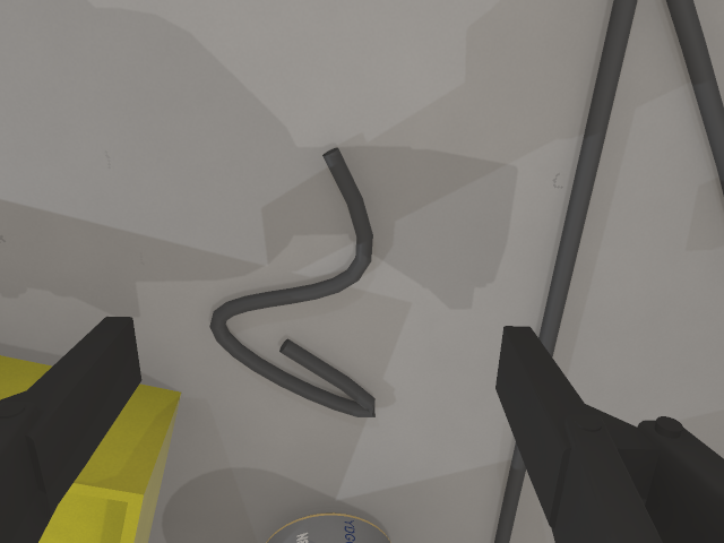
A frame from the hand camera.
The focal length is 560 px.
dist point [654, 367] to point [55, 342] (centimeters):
19.9
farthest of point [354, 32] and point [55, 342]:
point [55, 342]
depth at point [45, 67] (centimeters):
14.3
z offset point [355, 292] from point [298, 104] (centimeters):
2.5
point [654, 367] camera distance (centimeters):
19.6
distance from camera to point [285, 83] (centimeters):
14.8
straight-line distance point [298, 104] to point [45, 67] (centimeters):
6.4
